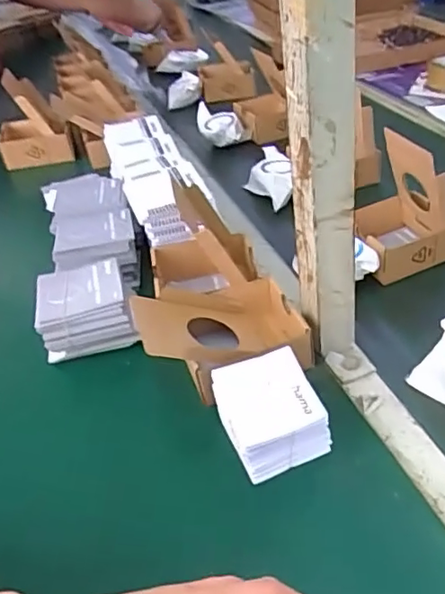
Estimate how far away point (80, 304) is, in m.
0.572
